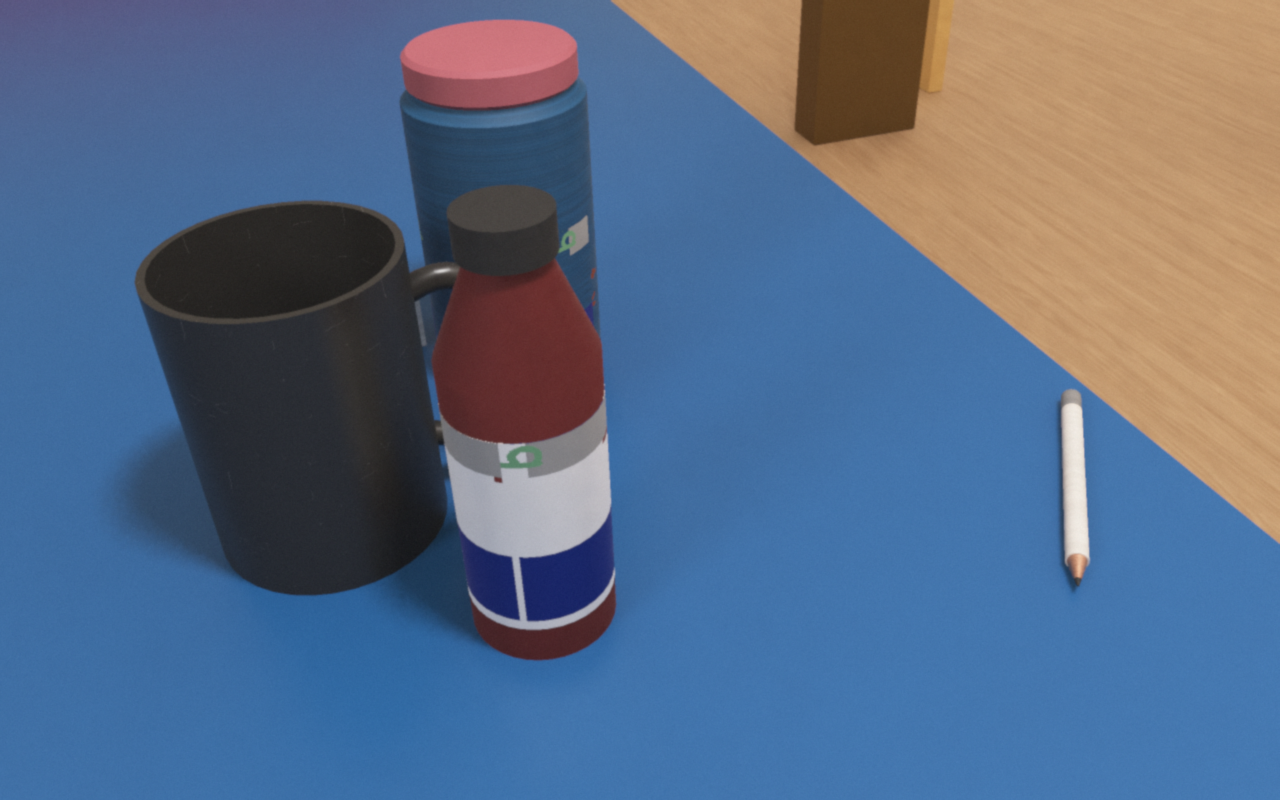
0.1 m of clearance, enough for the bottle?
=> yes
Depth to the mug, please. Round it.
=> ~0.35 m
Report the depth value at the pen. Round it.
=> ~0.42 m
